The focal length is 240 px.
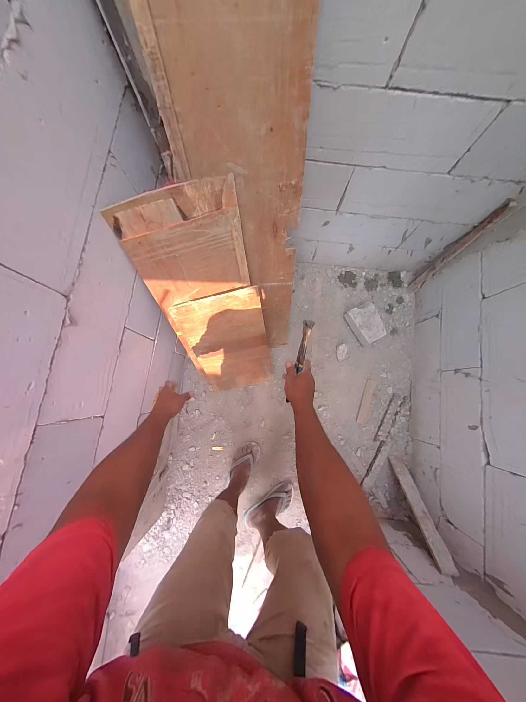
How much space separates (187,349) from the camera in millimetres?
991

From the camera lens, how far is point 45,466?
1.552 ft

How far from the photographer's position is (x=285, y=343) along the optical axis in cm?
125.0

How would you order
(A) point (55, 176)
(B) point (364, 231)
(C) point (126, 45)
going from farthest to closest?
(B) point (364, 231), (C) point (126, 45), (A) point (55, 176)

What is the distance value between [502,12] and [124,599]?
2186 mm

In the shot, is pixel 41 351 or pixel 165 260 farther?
pixel 165 260

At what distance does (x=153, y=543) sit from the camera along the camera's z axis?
1.127 metres

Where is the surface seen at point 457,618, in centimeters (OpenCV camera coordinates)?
(54.5, 75.1, 67.4)

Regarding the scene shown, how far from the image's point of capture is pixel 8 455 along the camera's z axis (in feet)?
1.303

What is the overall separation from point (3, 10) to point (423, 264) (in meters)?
1.499

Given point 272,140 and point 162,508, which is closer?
point 272,140

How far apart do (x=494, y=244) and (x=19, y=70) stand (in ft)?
4.459

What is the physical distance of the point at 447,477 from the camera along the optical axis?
97.6 cm

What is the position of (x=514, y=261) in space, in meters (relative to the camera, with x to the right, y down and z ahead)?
(0.872, -0.310, 0.834)

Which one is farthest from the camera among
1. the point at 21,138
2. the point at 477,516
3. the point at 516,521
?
the point at 477,516

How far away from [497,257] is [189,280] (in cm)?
112.8

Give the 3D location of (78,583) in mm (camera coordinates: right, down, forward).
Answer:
(-166, 209, 216)

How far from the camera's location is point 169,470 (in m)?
1.158

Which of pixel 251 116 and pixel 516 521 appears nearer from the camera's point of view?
pixel 251 116

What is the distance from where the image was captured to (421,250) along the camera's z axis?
116.0 cm

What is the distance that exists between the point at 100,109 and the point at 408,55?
67.9 cm

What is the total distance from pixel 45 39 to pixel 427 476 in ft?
5.439

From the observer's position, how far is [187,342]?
93.1cm
